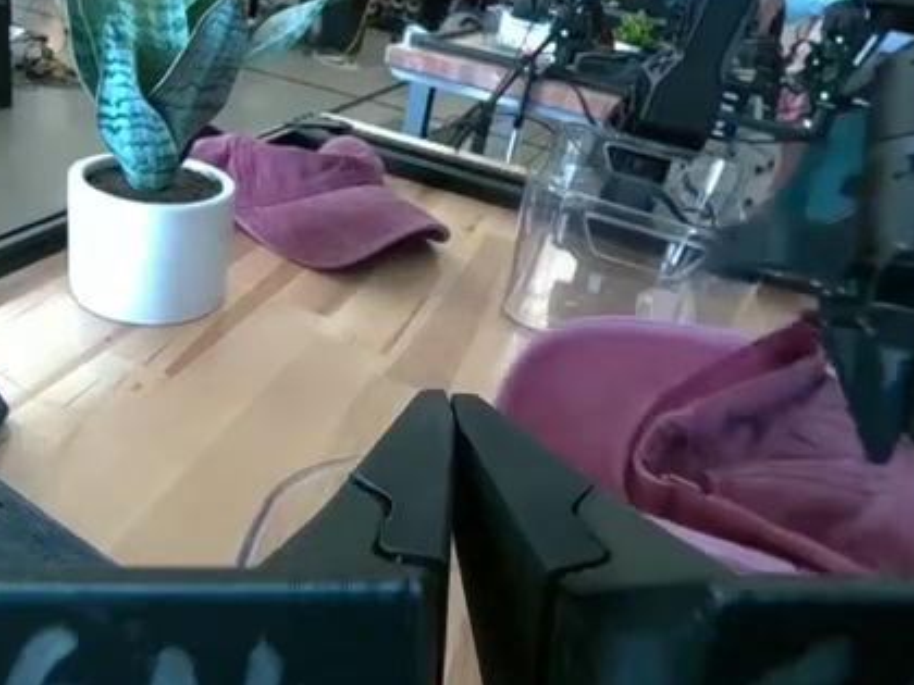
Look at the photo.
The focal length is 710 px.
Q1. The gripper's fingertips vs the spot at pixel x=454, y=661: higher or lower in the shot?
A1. higher

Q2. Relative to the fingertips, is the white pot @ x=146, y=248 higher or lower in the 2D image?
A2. higher

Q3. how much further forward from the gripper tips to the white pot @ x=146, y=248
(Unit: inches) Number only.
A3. 11

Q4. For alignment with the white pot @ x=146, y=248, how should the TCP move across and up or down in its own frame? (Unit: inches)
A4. left by 6; down by 2

